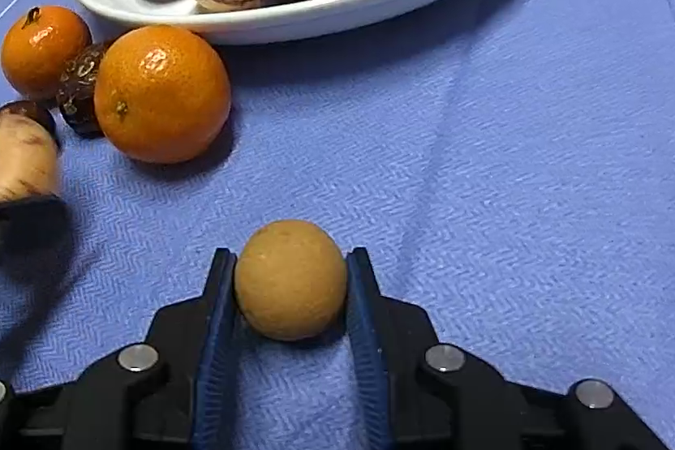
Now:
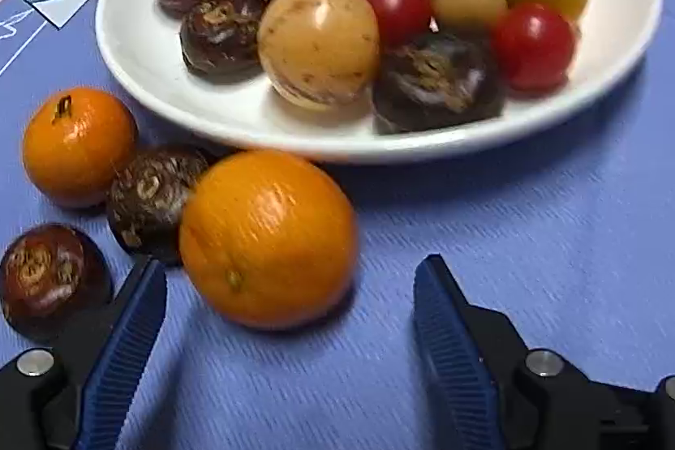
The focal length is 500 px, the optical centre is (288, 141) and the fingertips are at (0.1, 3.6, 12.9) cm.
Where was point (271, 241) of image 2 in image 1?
[146, 74]
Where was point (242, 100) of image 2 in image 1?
[172, 10]
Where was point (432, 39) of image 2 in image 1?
out of view
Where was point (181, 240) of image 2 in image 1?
[94, 92]
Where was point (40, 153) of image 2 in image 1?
[12, 51]
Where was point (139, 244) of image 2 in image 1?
[75, 111]
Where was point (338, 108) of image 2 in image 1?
[236, 6]
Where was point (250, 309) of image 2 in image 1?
[133, 135]
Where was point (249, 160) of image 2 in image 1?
[145, 29]
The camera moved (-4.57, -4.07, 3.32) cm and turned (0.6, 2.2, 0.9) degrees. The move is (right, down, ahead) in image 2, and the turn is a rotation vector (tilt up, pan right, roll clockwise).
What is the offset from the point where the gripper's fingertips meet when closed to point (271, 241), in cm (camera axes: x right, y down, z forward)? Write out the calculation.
Same point in image 1: (146, 74)
Lens distortion: small
With the camera's turn undone = (146, 74) rotated by (-0.6, -2.2, -0.9) degrees = (124, 81)
Disparity in y = 81 - 241 = -160 px
Pixels from centre = 81 - 141 = -60 px
Depth = (focal length * move down - pixels from centre * move ahead) / disparity = (500 * (-4.07) - (-60) * 3.32) / (-160) = (-2035 - (-199.2)) / (-160) = -1835.8 / (-160) = 11.5 cm
Right of the camera = (x - centre x) * depth / focal length = (271 - 288) * 11.5 / 500 = -0.4 cm
Down from the camera = (y - centre y) * depth / focal length = (241 - 141) * 11.5 / 500 = 2.3 cm
From the fingertips = (right, down, depth) - fingertips = (-0.4, 2.3, 11.5) - (0.1, 3.6, 12.9) = (-0.5, -1.3, -1.4) cm
Would the fingertips close on that exact spot? maybe
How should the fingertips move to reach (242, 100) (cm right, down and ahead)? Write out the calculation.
Same point in image 1: (172, 10)
Lens distortion: small
With the camera's turn undone = (172, 10) rotated by (-0.6, -2.2, -0.9) degrees = (150, 16)
Disparity in x = 150 - 242 = -92 px
Pixels from centre = 150 - 288 = -138 px
Depth = (focal length * move right - pixels from centre * move ahead) / disparity = (500 * (-4.57) - (-138) * 3.32) / (-92) = (-2285 - (-458.16)) / (-92) = -1826.84 / (-92) = 19.9 cm
Right of the camera = (x - centre x) * depth / focal length = (242 - 288) * 19.9 / 500 = -1.8 cm
Down from the camera = (y - centre y) * depth / focal length = (100 - 141) * 19.9 / 500 = -1.6 cm
From the fingertips = (right, down, depth) - fingertips = (-1.8, -1.6, 19.9) - (0.1, 3.6, 12.9) = (-1.9, -5.2, 7.0) cm
Would the fingertips close on that exact spot? no
